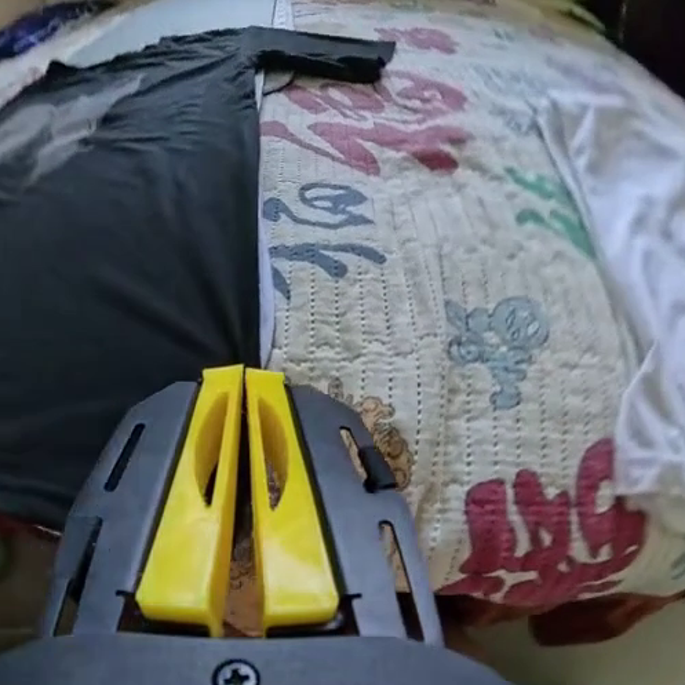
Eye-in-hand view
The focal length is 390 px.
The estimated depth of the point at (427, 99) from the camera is 54 cm.
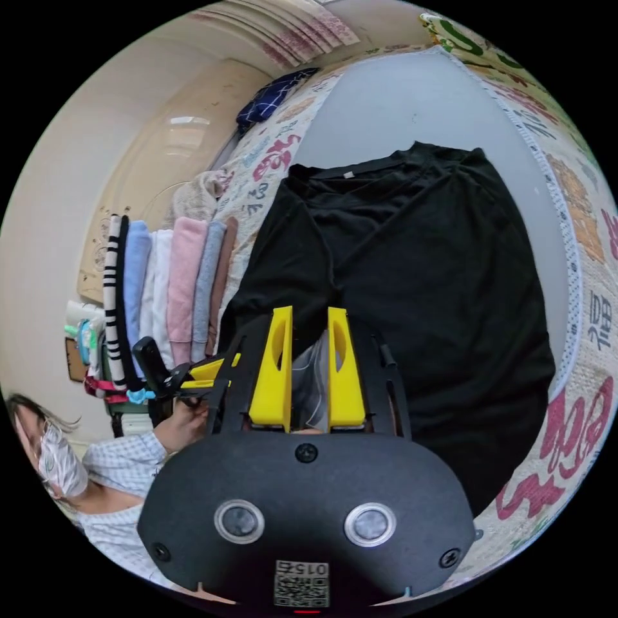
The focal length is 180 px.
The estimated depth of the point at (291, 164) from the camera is 48 cm.
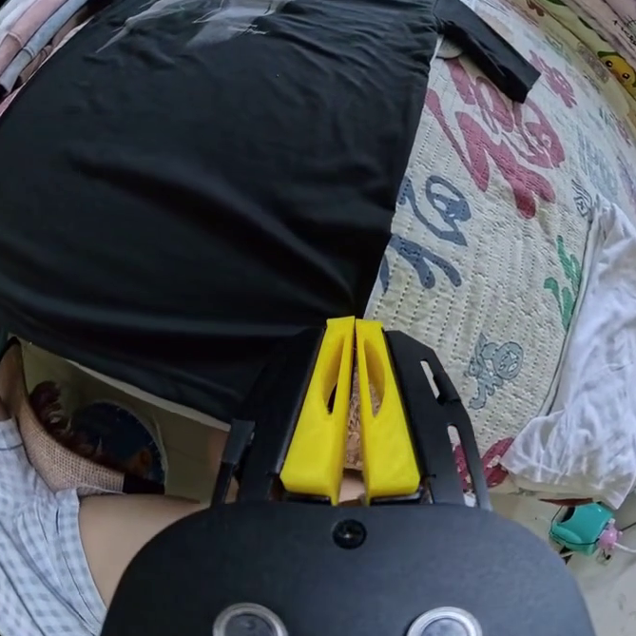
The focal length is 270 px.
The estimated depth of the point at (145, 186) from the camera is 22 cm.
